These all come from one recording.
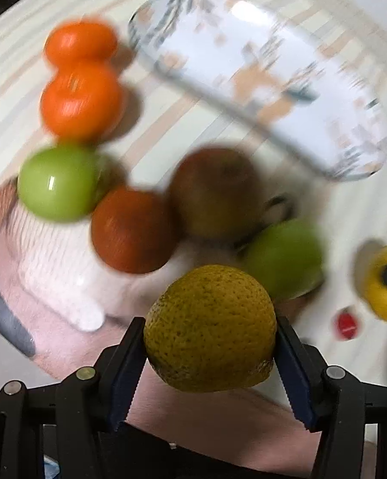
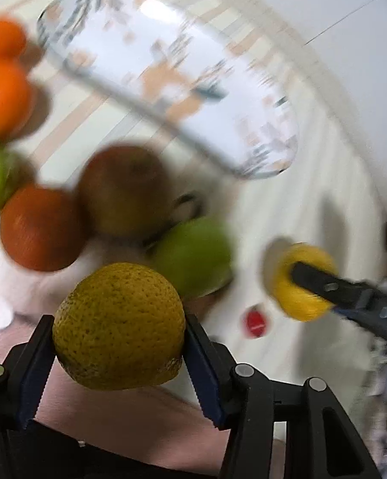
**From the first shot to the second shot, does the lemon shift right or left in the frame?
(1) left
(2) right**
1

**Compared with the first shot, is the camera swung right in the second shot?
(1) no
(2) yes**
2

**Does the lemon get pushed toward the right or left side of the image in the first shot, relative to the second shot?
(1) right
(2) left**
1

